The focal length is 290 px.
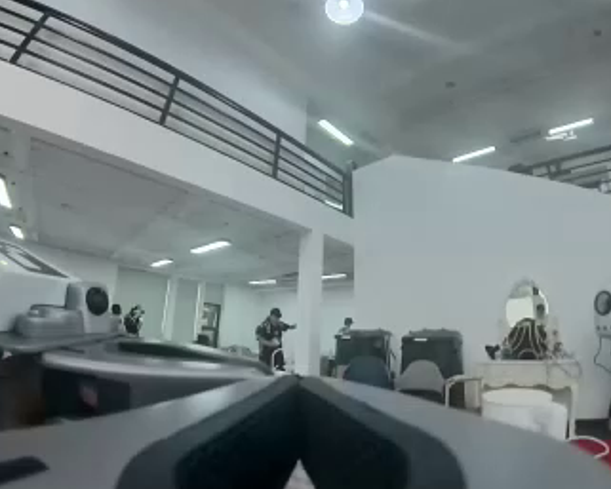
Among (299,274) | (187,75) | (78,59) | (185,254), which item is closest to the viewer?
(78,59)

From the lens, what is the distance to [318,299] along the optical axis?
12.013 feet

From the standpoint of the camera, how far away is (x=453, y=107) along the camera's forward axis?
5.395 meters

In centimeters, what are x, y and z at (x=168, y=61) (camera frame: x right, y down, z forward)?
(-154.7, -205.6, 273.4)

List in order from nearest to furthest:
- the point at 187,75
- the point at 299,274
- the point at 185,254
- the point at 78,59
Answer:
the point at 78,59 → the point at 187,75 → the point at 299,274 → the point at 185,254

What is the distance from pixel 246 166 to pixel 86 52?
205.1 centimetres

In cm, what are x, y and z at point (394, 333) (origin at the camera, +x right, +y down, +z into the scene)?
(116.9, 117.7, 359.3)

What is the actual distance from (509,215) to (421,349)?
1817mm

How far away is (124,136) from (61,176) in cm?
132.8

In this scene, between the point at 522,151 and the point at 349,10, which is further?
the point at 522,151

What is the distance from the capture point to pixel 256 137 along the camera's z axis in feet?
11.623

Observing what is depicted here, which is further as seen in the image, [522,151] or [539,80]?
[522,151]

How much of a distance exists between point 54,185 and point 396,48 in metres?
5.633

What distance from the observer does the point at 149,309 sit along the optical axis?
6.500 m

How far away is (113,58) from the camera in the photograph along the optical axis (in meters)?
2.188

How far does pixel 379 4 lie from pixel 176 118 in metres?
3.582

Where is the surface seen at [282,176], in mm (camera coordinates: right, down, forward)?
(-313, -933, 3836)

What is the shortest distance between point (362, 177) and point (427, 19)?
2.864 meters

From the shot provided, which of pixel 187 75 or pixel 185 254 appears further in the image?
pixel 185 254

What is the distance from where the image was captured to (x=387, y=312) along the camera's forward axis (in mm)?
3745

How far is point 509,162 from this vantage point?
6.660 metres

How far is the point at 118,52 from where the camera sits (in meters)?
2.283

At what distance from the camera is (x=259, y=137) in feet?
11.721
